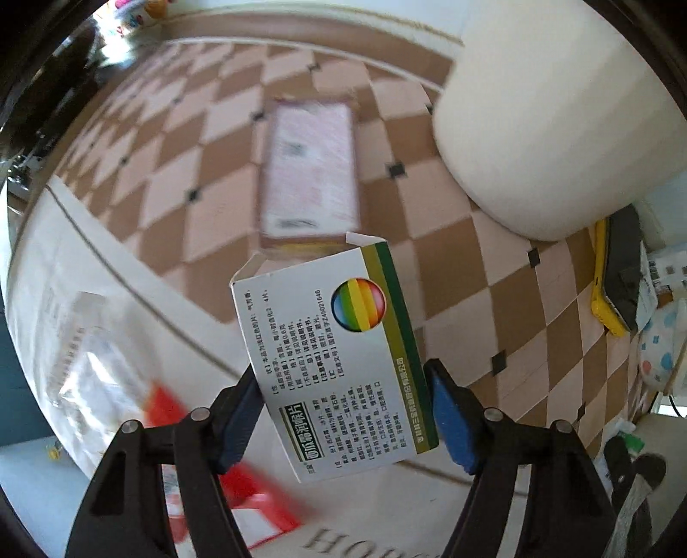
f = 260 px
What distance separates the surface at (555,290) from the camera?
About 167 mm

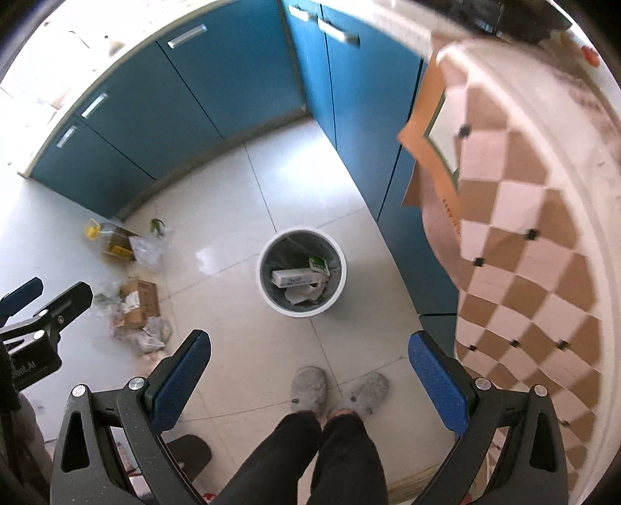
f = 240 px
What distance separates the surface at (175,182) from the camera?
About 1082 mm

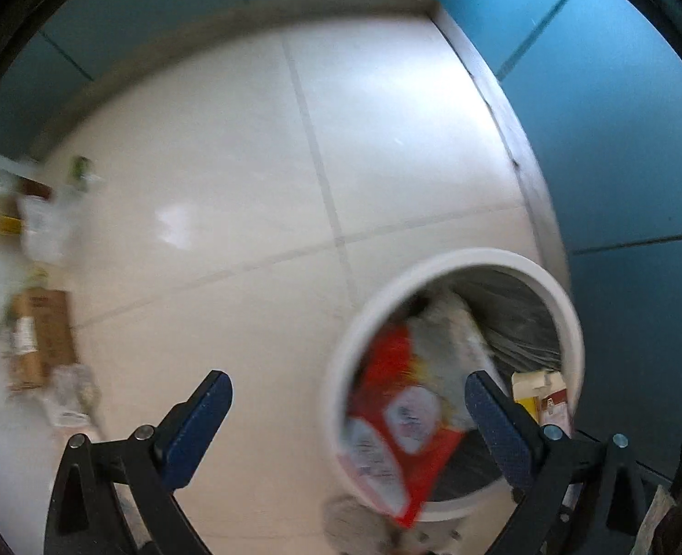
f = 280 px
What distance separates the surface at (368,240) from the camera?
About 436 mm

